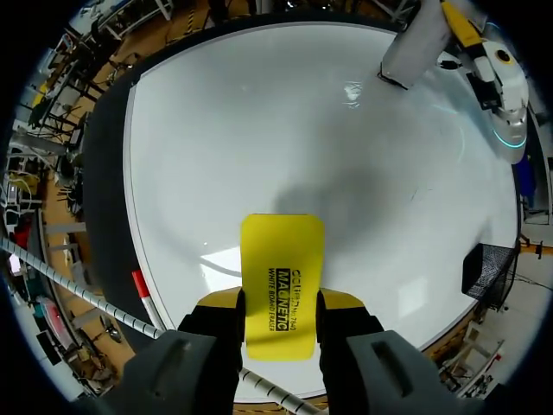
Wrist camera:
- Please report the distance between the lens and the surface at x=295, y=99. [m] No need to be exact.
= 0.17
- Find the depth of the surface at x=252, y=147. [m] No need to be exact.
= 0.17
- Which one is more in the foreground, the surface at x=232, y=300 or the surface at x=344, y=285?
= surface at x=232, y=300
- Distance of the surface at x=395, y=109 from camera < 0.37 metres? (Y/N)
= Y
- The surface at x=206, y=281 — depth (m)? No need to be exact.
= 0.17
